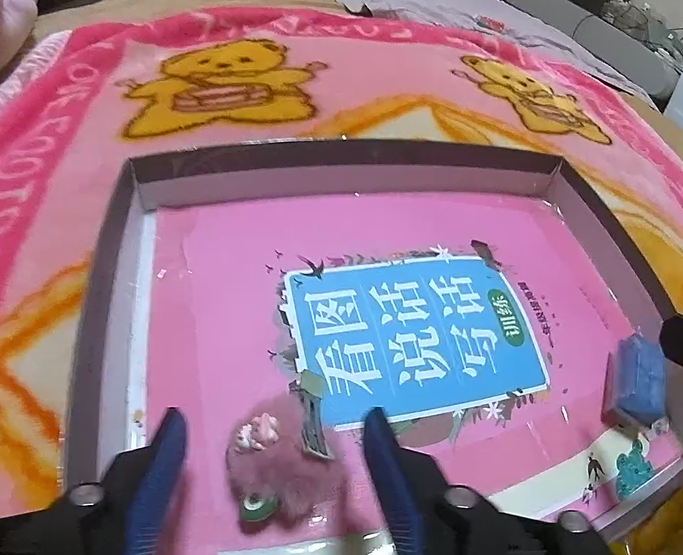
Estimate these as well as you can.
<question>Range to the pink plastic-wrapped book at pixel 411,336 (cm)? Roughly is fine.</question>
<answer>roughly 18 cm</answer>
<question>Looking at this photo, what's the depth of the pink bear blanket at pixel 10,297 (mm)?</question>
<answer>roughly 172 mm</answer>
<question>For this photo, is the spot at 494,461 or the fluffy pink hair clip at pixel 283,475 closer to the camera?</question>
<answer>the fluffy pink hair clip at pixel 283,475</answer>
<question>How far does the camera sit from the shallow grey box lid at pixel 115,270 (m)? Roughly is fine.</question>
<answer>roughly 0.16 m</answer>
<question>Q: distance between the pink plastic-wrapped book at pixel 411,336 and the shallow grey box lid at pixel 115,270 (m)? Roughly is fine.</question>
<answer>roughly 0.14 m</answer>
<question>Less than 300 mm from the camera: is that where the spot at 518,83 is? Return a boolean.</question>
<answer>false</answer>
